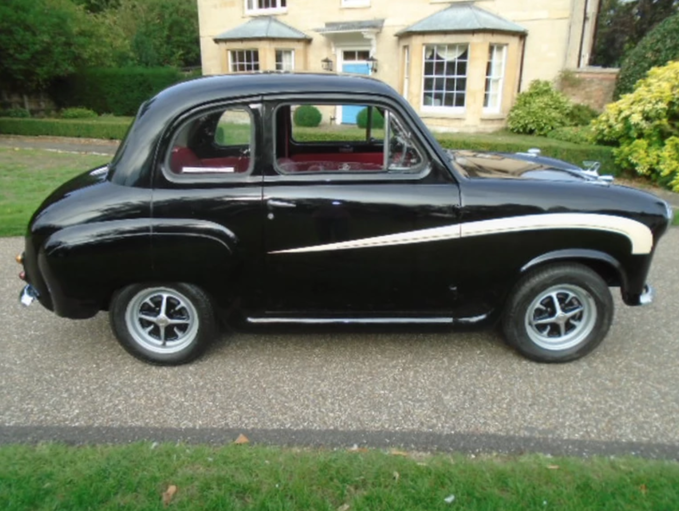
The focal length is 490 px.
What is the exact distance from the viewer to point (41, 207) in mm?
3244

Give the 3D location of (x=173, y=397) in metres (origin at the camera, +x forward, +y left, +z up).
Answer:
(3.10, 1.05, -0.90)

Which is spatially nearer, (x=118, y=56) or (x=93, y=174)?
(x=93, y=174)

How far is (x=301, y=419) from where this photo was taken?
2898 mm

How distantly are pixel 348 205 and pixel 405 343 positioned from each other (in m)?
1.27

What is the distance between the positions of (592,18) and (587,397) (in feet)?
62.0

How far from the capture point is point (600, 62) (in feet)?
115

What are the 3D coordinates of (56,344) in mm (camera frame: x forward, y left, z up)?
(3697, 2147, -675)

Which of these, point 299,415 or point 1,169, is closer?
point 299,415

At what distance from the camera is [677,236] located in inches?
250

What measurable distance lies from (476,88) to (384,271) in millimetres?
14038

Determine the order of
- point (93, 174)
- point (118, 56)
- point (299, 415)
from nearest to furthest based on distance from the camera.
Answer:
1. point (299, 415)
2. point (93, 174)
3. point (118, 56)

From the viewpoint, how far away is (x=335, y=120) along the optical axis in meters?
15.4

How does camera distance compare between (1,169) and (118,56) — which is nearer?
(1,169)

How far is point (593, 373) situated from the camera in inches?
132

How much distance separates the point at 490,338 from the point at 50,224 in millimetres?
3230

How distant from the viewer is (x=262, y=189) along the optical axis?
3.09 m

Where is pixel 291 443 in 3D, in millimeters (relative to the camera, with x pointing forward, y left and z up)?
(2693, 265, -1038)

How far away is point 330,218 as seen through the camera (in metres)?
3.12

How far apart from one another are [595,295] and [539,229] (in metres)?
0.65

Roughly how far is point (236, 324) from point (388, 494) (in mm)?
1592

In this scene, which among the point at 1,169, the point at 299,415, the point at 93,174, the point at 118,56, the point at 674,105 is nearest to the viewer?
the point at 299,415

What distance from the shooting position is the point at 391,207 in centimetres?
311
